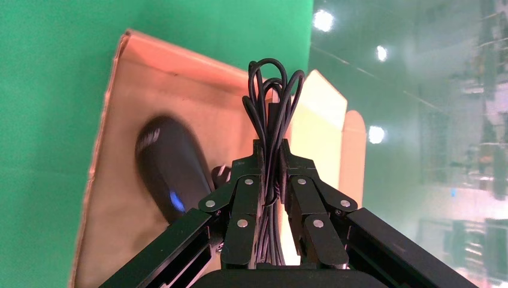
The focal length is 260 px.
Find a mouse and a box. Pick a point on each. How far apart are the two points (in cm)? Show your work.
Mouse: at (175, 175), depth ~ 24.1 cm
Box: at (166, 81), depth ~ 26.6 cm
Offset across the image ~ 9.5 cm
Depth offset = 26.6 - 24.1 = 2.5 cm
Straight-line distance = sqrt(offset across the image**2 + depth offset**2) = sqrt(9.5**2 + 2.5**2) = 9.8 cm
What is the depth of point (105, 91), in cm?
23.5
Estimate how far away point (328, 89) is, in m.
0.40
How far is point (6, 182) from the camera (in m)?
0.19
